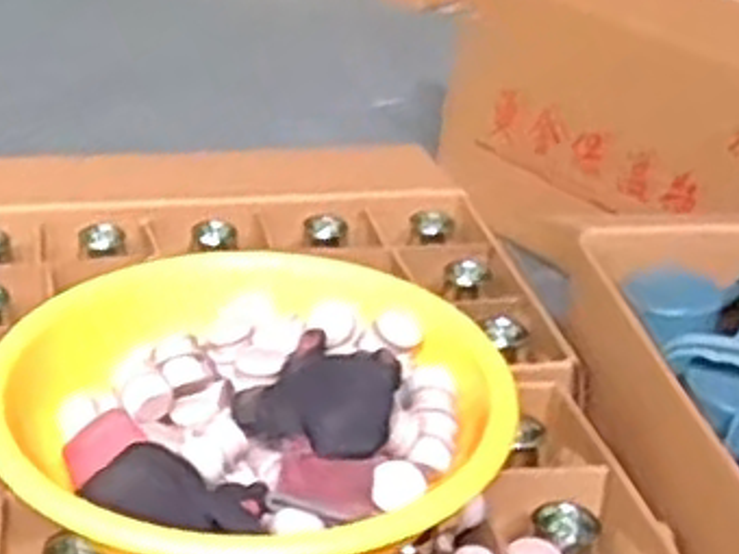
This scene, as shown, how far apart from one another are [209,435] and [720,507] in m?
0.36

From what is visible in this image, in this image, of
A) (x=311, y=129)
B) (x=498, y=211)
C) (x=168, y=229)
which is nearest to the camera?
(x=168, y=229)

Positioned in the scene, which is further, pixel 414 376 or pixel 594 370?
pixel 594 370

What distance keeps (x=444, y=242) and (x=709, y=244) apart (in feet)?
0.84

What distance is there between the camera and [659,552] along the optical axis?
919mm

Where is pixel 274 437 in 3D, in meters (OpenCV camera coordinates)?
(-0.066, 0.112, 0.860)

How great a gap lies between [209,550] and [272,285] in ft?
0.91

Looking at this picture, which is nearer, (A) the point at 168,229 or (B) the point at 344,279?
(B) the point at 344,279

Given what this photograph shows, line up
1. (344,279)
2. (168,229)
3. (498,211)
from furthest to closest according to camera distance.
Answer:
(498,211) > (168,229) > (344,279)

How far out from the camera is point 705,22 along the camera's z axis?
1704 mm

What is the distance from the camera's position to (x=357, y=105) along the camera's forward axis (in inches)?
101.47

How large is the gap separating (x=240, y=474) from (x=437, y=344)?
0.654ft

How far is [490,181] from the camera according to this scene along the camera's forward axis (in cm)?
200.8

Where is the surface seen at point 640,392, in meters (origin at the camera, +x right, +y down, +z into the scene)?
(0.219, 0.094, 1.032)

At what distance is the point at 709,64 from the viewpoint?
1.65 meters

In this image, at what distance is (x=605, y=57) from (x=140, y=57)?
1.39 metres

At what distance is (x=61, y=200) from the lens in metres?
1.30

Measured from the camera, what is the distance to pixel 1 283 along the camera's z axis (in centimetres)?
119.9

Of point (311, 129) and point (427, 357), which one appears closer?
point (427, 357)

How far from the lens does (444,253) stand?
1264 mm

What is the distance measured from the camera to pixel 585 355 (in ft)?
3.69

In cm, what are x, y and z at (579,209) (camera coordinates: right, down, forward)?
(31.0, -9.9, 190.0)

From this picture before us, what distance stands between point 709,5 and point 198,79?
1430mm
